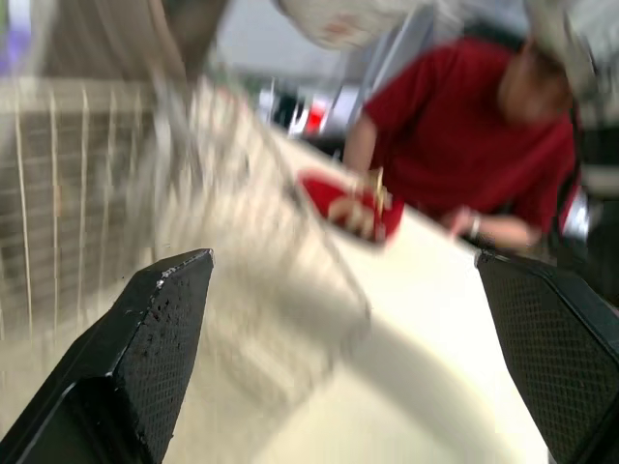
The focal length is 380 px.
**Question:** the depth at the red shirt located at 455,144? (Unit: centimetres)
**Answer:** 89.7

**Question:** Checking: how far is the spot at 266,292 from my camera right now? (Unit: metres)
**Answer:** 0.349

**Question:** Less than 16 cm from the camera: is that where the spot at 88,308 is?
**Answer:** No.

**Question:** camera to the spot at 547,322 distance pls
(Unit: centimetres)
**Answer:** 7.1

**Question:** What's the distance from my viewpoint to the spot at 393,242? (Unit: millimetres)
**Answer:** 542

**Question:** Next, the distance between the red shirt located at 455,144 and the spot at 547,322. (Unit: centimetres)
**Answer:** 90.6

